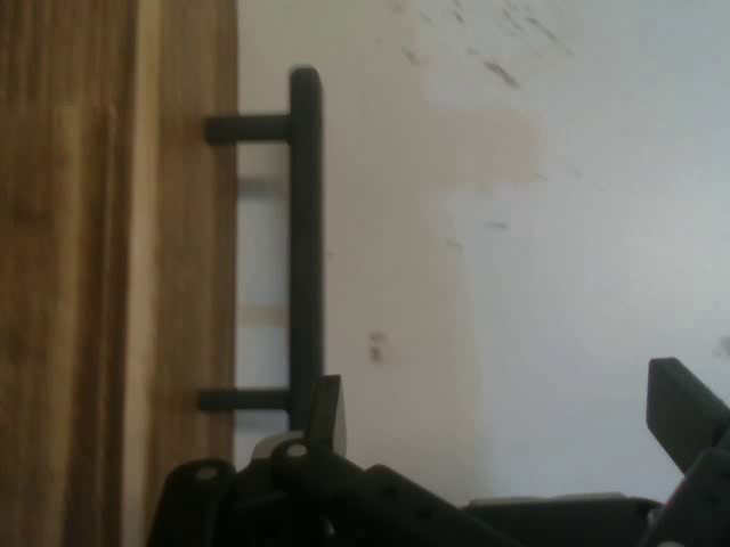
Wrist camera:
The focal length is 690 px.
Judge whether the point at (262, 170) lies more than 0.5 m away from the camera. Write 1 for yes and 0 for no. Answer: 0
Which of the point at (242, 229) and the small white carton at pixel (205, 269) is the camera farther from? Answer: I can't answer that: there isn't a small white carton in the photo.
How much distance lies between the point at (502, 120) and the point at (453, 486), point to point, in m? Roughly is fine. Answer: roughly 0.20 m
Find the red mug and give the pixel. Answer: This photo doesn't show any red mug.
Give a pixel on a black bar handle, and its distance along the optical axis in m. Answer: (305, 228), 0.32 m
